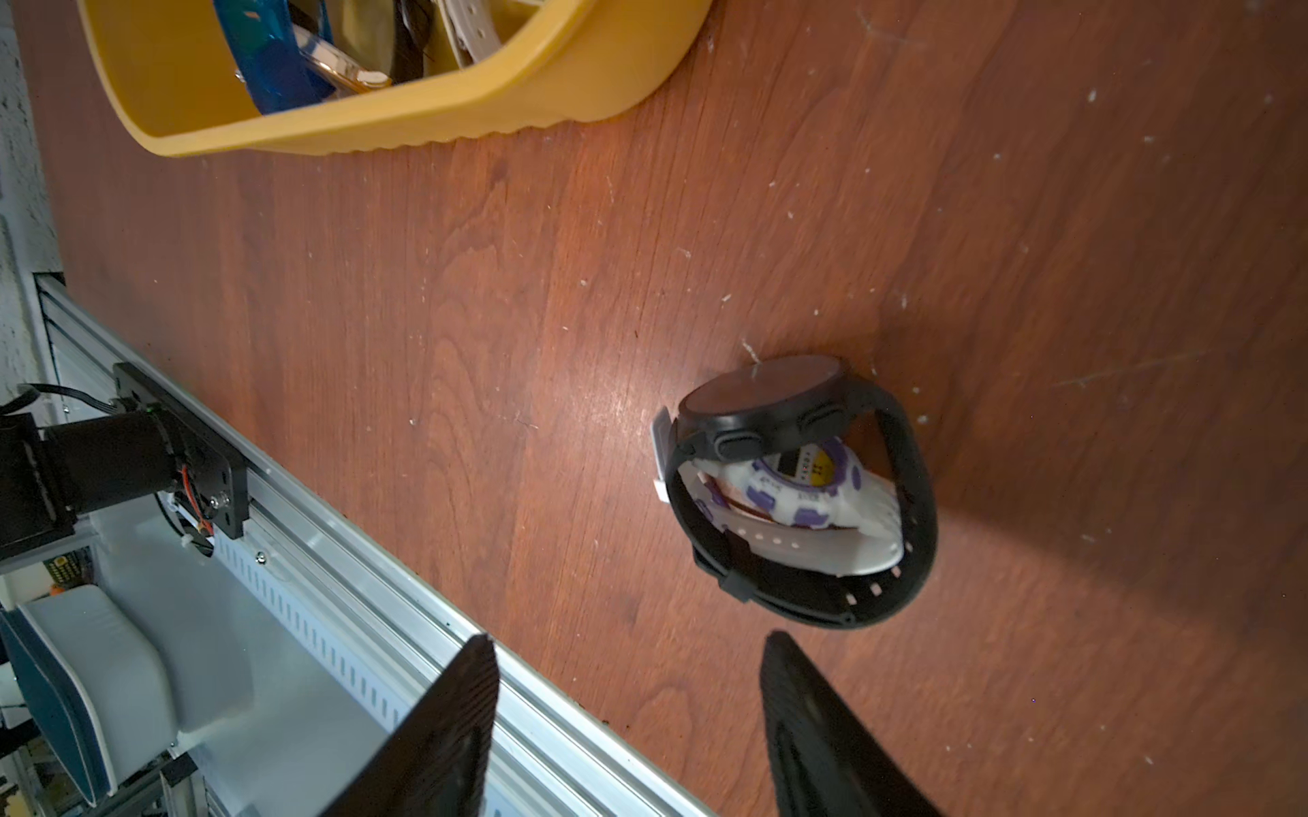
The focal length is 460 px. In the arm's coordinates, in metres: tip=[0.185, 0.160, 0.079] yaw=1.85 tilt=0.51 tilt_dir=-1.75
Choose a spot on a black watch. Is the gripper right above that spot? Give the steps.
Black watch: at (783, 404)
Going straight down, the gripper lands at: (697, 570)
Error right in the image ≈ 0.020 m
Error up in the image ≈ 0.047 m
Image right, in the arm's axes = (cos(yaw), sin(yaw)) = (cos(1.85), sin(1.85)) = (-0.276, 0.961)
Image up, in the arm's axes = (-sin(yaw), cos(yaw)) = (-0.961, -0.276)
Move = error right * image right + error up * image up = 0.020 * (-0.276, 0.961) + 0.047 * (-0.961, -0.276) = (-0.051, 0.006) m
Target = tip + move = (0.185, 0.160) + (-0.051, 0.006) = (0.134, 0.166) m
Length of the move = sqrt((-0.051)^2 + 0.006^2) = 0.051 m
Lined up (within 0.02 m)? 0.051 >= 0.02, so no
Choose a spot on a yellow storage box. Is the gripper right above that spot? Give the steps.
Yellow storage box: at (588, 58)
Going straight down, the gripper lands at: (697, 570)
Error right in the image ≈ -0.025 m
Error up in the image ≈ 0.116 m
Image right, in the arm's axes = (cos(yaw), sin(yaw)) = (cos(1.85), sin(1.85)) = (-0.276, 0.961)
Image up, in the arm's axes = (-sin(yaw), cos(yaw)) = (-0.961, -0.276)
Move = error right * image right + error up * image up = -0.025 * (-0.276, 0.961) + 0.116 * (-0.961, -0.276) = (-0.105, -0.056) m
Target = tip + move = (0.185, 0.160) + (-0.105, -0.056) = (0.080, 0.104) m
Length of the move = sqrt((-0.105)^2 + (-0.056)^2) = 0.119 m
Lined up (within 0.02 m)? 0.119 >= 0.02, so no
